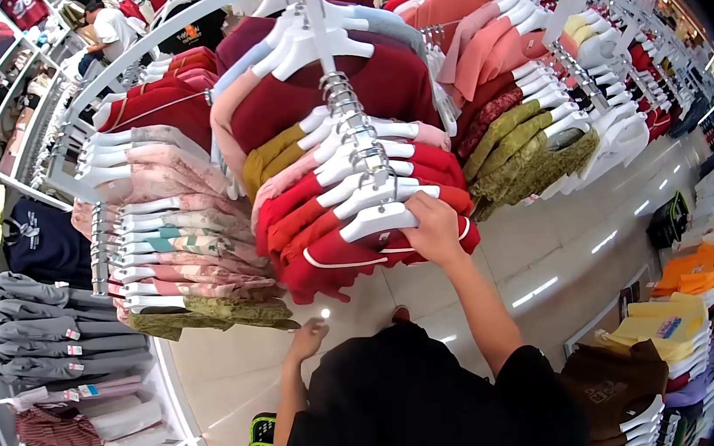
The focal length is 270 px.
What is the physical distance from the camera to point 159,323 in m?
0.579

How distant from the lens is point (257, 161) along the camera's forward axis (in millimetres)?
520

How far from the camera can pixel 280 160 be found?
20.91 inches

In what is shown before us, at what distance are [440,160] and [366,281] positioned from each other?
1044 millimetres

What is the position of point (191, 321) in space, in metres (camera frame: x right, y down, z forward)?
(-0.542, 0.319, 0.733)

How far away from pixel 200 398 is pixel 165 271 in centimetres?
187.1

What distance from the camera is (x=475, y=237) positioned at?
19.19 inches

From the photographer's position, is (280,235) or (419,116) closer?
(280,235)

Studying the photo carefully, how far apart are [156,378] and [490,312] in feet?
7.371

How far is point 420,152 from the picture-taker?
537 millimetres

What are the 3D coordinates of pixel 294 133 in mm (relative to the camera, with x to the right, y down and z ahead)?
(-120, -178, 504)

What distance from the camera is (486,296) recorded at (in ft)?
1.328

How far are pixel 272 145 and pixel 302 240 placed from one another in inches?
7.76

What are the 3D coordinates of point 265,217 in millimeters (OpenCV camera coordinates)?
(-175, -11, 501)

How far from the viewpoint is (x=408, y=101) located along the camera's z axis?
1.737ft

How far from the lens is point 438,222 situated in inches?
15.97

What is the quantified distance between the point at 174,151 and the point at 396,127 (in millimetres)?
459

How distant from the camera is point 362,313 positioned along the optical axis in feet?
5.012

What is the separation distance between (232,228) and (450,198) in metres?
0.511
